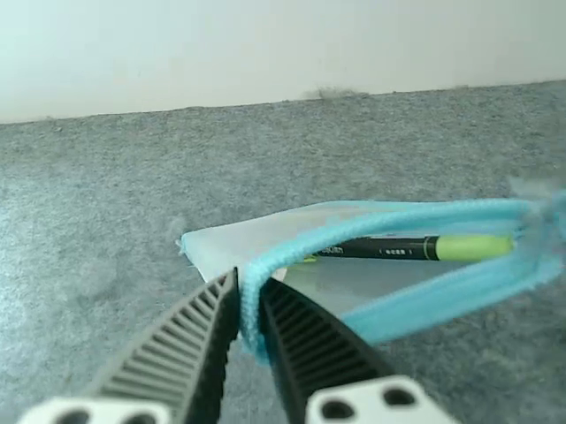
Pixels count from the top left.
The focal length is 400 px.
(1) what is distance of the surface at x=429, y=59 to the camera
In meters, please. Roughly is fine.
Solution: 0.39 m
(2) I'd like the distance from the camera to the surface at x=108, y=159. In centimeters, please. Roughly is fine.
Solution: 36 cm
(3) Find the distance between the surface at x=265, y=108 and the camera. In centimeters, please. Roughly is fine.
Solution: 40 cm
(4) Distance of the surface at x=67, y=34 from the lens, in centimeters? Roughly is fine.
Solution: 37 cm
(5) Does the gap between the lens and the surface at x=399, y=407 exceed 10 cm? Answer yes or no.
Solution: No
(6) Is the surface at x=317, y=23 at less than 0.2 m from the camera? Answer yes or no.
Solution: No
